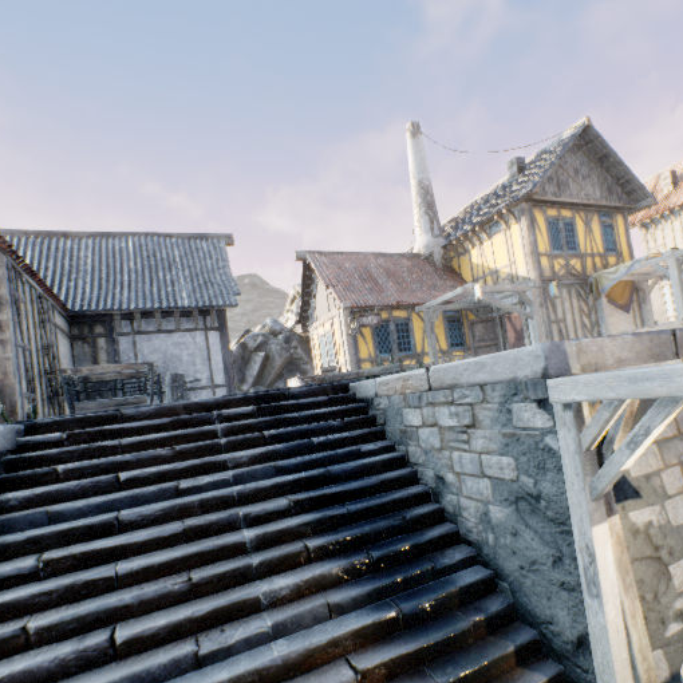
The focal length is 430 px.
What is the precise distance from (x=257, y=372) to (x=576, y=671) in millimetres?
20910

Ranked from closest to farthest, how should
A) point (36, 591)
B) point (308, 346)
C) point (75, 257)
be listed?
1. point (36, 591)
2. point (75, 257)
3. point (308, 346)

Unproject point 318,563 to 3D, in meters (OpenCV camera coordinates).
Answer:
(-0.23, 2.24, 4.15)

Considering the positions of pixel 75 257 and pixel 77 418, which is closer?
pixel 77 418

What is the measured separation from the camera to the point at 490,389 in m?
3.97

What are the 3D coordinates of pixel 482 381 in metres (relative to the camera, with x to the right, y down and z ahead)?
(1.36, 0.39, 3.99)

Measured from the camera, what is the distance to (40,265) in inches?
511

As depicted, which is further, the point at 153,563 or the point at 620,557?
the point at 153,563

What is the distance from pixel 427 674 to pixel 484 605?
87cm

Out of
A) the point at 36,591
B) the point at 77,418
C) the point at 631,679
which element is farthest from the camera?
the point at 77,418

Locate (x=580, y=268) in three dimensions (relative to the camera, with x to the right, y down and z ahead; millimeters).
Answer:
(9312, -2769, 16310)

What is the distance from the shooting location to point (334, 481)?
5.17m

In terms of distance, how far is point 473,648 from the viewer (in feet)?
11.4

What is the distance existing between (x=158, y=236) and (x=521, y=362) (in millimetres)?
14350

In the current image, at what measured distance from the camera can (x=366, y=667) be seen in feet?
10.5

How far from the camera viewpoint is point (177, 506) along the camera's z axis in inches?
178

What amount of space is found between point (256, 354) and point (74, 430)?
60.0 ft

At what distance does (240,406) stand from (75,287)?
8687 mm

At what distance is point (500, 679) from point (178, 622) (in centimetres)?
273

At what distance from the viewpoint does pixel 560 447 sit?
322cm

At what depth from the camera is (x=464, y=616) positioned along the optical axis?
367 cm

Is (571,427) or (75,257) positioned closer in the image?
(571,427)

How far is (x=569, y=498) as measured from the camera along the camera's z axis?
315 cm
